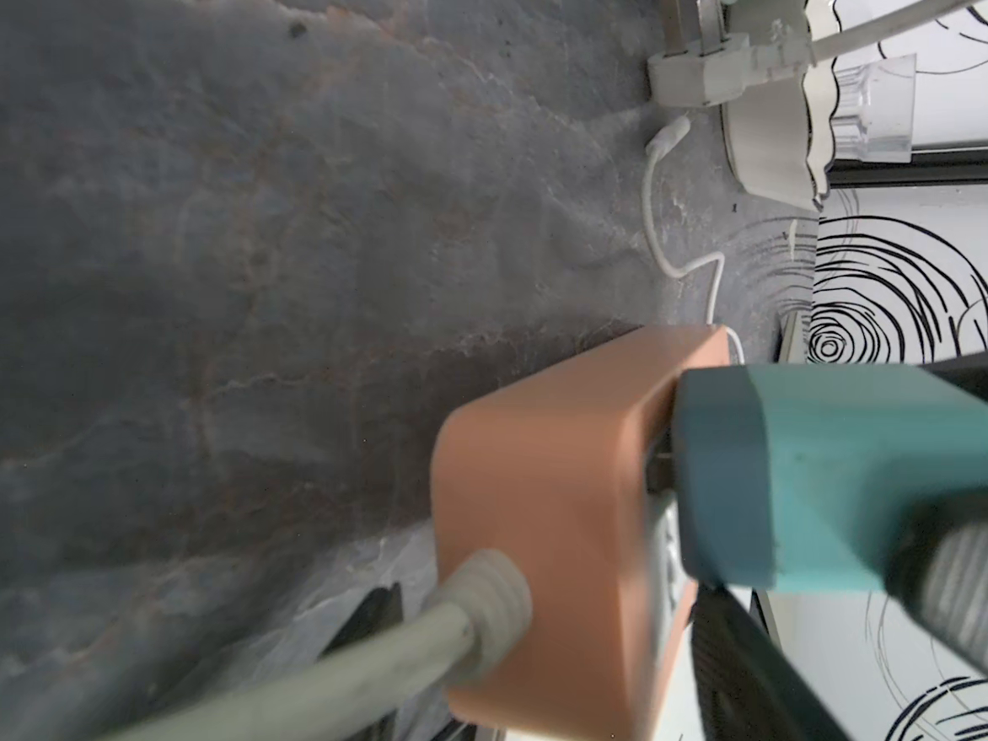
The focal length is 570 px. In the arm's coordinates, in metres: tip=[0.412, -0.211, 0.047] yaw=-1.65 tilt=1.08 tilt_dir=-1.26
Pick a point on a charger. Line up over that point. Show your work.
Charger: at (835, 469)
Spot straight below the gripper: (543, 610)
Offset right in the picture ≈ 0.010 m
Offset up in the picture ≈ 0.028 m
Picture right, in the arm's axes = (cos(yaw), sin(yaw)) = (cos(-1.65), sin(-1.65)) = (-0.079, -0.997)
Picture up, in the arm's axes = (-sin(yaw), cos(yaw)) = (0.997, -0.079)
Move = offset right × picture right + offset up × picture up = 0.010 × (-0.079, -0.997) + 0.028 × (0.997, -0.079) = (0.027, -0.012) m
Goal = tip + move = (0.412, -0.211) + (0.027, -0.012) = (0.439, -0.223) m
Length of the move = √(0.027² + (-0.012)²) = 0.030 m
Lined up before moving (within 0.02 m)? 0.030 ≥ 0.02, so no
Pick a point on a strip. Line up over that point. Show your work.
Strip: at (546, 523)
Spot straight below the gripper: (543, 610)
Offset right in the picture ≈ -0.007 m
Offset up in the picture ≈ 0.018 m
Picture right, in the arm's axes = (cos(yaw), sin(yaw)) = (cos(-1.65), sin(-1.65)) = (-0.079, -0.997)
Picture up, in the arm's axes = (-sin(yaw), cos(yaw)) = (0.997, -0.079)
Move = offset right × picture right + offset up × picture up = -0.007 × (-0.079, -0.997) + 0.018 × (0.997, -0.079) = (0.018, 0.006) m
Goal = tip + move = (0.412, -0.211) + (0.018, 0.006) = (0.430, -0.205) m
Length of the move = √(0.018² + 0.006²) = 0.019 m
Lined up before moving (within 0.02 m)? 0.019 < 0.02, so yes
